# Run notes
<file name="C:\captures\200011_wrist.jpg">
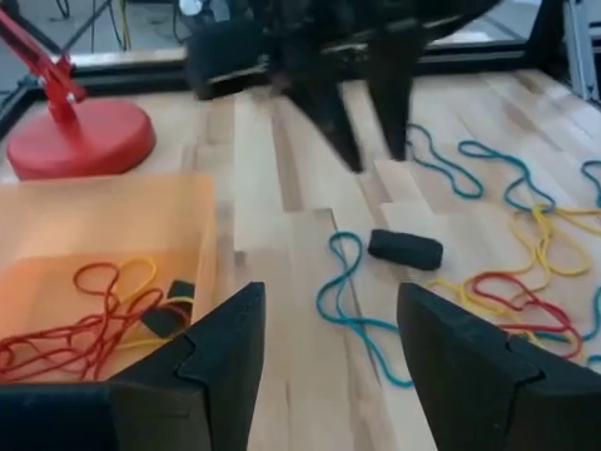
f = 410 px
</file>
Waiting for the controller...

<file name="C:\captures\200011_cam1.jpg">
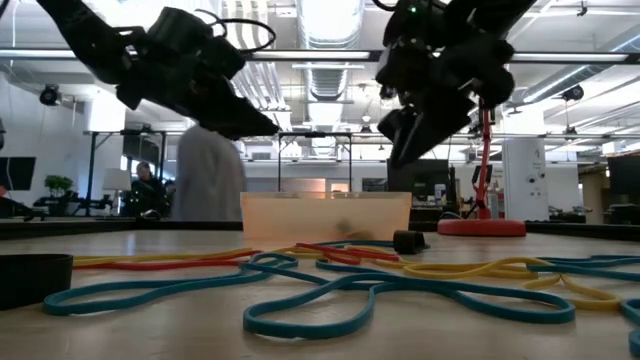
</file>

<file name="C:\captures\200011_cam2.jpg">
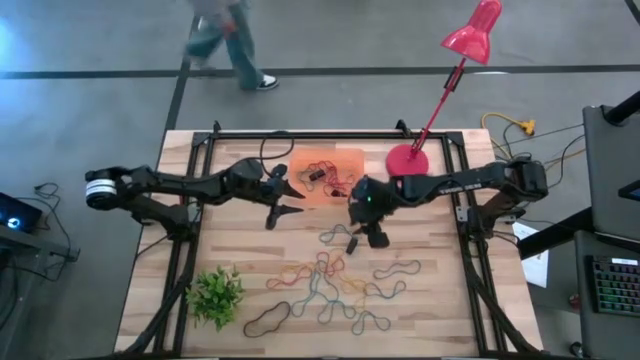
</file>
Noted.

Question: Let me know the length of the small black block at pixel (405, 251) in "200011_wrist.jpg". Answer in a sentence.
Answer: It's 53 millimetres long.

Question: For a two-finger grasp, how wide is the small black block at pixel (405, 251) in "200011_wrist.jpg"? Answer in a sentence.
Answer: I'd estimate 25 millimetres.

